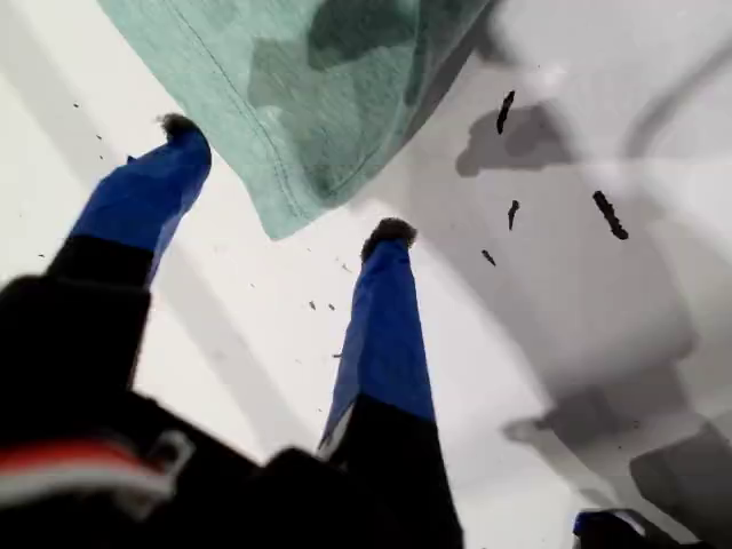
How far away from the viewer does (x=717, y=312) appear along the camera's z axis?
15.6 cm

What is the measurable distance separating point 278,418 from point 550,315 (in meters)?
0.16

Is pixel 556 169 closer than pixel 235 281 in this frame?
Yes

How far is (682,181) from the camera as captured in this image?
0.14 metres

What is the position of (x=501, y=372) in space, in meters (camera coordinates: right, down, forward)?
(0.050, 0.035, 0.204)

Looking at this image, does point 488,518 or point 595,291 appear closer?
point 595,291

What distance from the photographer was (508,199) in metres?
0.16

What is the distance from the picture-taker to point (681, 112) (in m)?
0.13

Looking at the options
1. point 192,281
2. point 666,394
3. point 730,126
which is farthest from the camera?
point 192,281

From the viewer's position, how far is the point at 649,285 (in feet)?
0.53

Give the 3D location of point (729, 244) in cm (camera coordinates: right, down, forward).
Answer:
(9.3, -0.8, 14.4)

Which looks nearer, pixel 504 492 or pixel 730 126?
pixel 730 126

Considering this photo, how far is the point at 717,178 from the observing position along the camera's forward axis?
5.39 inches

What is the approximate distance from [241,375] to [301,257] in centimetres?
9.2

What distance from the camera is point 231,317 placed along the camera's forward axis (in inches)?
10.01

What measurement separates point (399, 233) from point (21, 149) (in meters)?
0.18

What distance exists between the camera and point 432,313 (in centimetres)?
20.2

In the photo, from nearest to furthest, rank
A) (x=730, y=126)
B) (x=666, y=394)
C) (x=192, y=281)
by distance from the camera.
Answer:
(x=730, y=126), (x=666, y=394), (x=192, y=281)

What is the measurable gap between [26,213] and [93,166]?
6.9 centimetres

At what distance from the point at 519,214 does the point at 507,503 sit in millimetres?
141

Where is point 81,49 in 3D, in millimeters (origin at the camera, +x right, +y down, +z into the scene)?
(-99, -80, 200)

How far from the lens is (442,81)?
0.15 m

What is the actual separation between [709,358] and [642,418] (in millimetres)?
34
